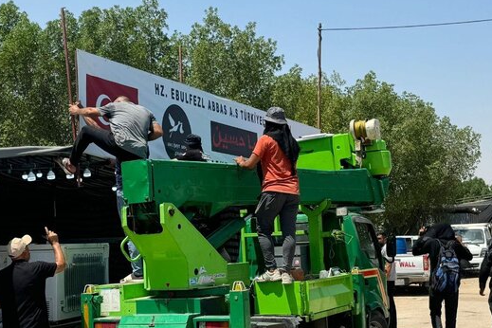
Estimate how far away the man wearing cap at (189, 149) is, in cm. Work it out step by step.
Opposite edges: (175, 157), (207, 157)
Real size ≈ 34.0 cm
Apparent size = 207 - 175 = 32 px
Focal length ≈ 720 px
Distance = focal length · real size / apparent size = 720 · 34.0 / 32 = 765.0 cm
